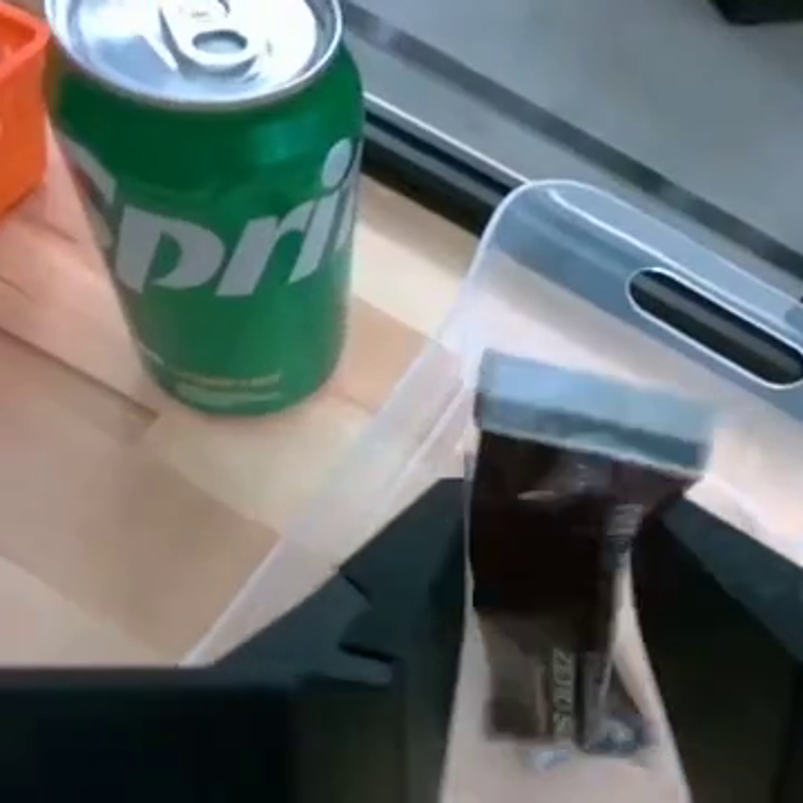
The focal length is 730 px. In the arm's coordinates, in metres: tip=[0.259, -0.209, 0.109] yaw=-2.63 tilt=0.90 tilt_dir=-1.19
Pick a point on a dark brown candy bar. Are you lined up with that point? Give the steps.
Dark brown candy bar: at (556, 560)
Where the gripper would land if it went straight down: (567, 522)
Error right in the picture ≈ -0.004 m
Error up in the picture ≈ -0.008 m
Picture right, in the arm's axes = (cos(yaw), sin(yaw)) = (cos(-2.63), sin(-2.63)) = (-0.872, -0.490)
Picture up, in the arm's axes = (-sin(yaw), cos(yaw)) = (0.490, -0.872)
Move = error right × picture right + error up × picture up = -0.004 × (-0.872, -0.490) + (-0.008) × (0.490, -0.872) = (0.000, 0.009) m
New position = tip + move = (0.259, -0.209) + (0.000, 0.009) = (0.259, -0.200) m
Length of the move = √(0.000² + 0.009²) = 0.009 m
Lined up (within 0.02 m)? 0.009 < 0.02, so yes
